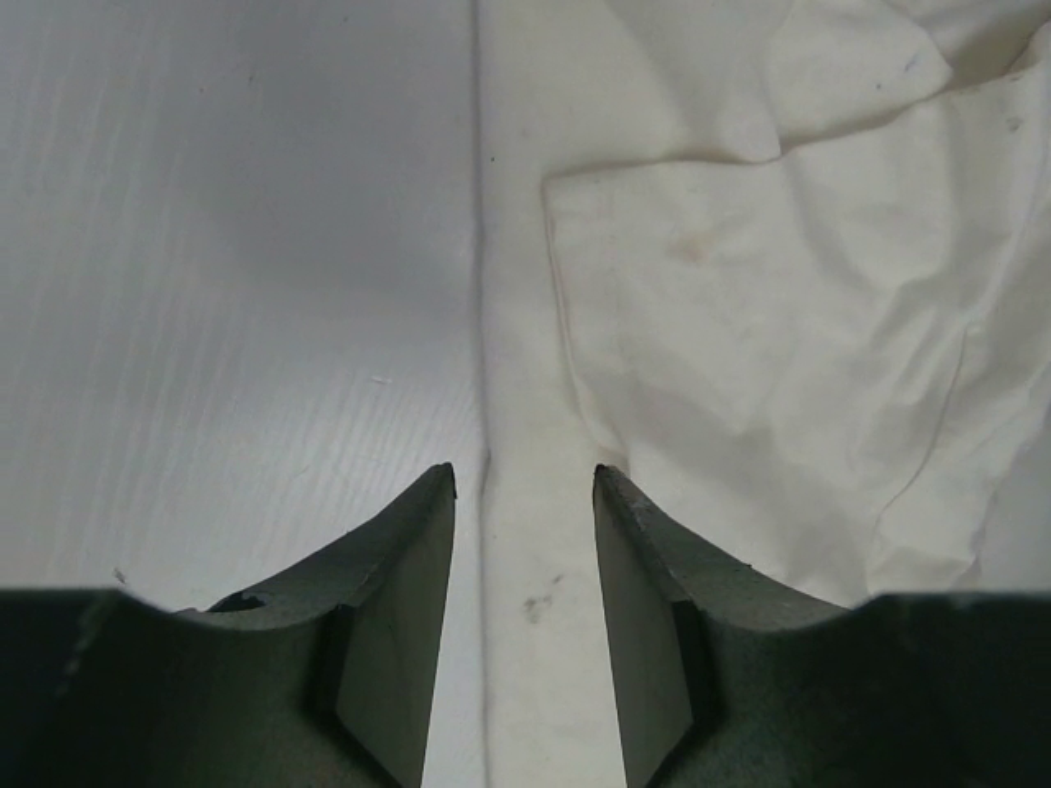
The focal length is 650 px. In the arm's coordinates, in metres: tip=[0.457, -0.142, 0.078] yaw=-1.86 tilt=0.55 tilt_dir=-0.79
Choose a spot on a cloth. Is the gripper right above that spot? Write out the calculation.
Cloth: at (787, 327)
Where the gripper would land: (471, 387)
Error right in the picture ≈ 0.112 m
Error up in the picture ≈ 0.010 m
Picture right, in the arm's axes = (cos(yaw), sin(yaw)) = (cos(-1.86), sin(-1.86)) = (-0.285, -0.958)
Picture up, in the arm's axes = (-sin(yaw), cos(yaw)) = (0.958, -0.285)
Move = error right × picture right + error up × picture up = 0.112 × (-0.285, -0.958) + 0.010 × (0.958, -0.285) = (-0.022, -0.110) m
New position = tip + move = (0.457, -0.142) + (-0.022, -0.110) = (0.435, -0.252) m
Length of the move = √((-0.022)² + (-0.110)²) = 0.112 m
Lined up (within 0.02 m)? 0.112 ≥ 0.02, so no
